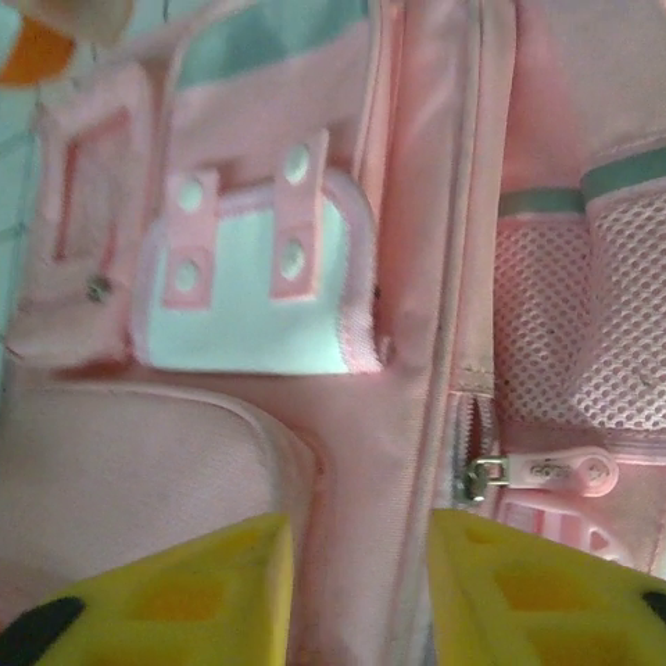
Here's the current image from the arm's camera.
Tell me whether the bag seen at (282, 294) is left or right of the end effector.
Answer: Left
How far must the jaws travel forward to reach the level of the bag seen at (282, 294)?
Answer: 10.3 cm
